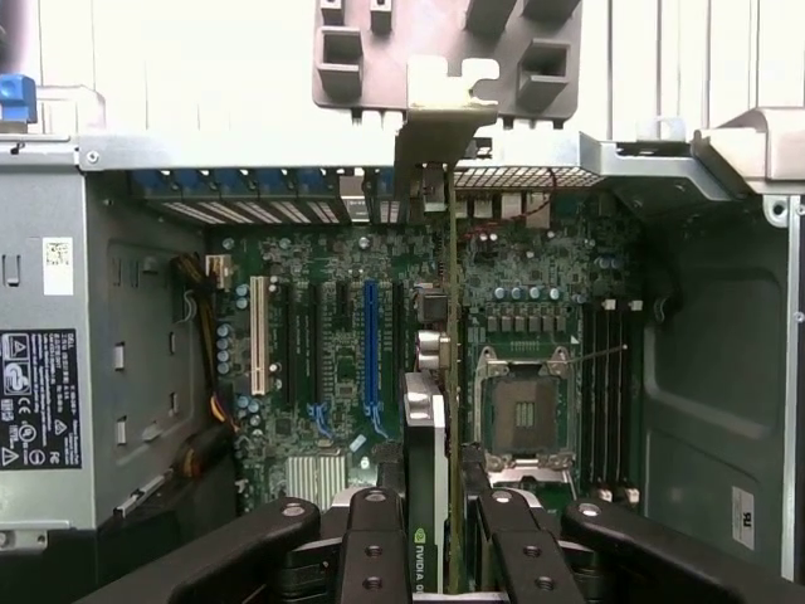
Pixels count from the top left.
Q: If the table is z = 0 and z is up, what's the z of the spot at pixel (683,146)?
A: roughly 151 mm
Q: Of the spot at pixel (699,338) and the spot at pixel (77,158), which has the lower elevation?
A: the spot at pixel (699,338)
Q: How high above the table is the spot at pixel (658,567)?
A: roughly 303 mm
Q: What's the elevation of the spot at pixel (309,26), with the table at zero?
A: roughly 0 mm
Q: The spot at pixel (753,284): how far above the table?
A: roughly 134 mm
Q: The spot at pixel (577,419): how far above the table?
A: roughly 20 mm
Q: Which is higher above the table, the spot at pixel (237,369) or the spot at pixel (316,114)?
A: the spot at pixel (237,369)
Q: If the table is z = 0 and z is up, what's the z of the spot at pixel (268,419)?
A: roughly 19 mm
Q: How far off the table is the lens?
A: roughly 386 mm
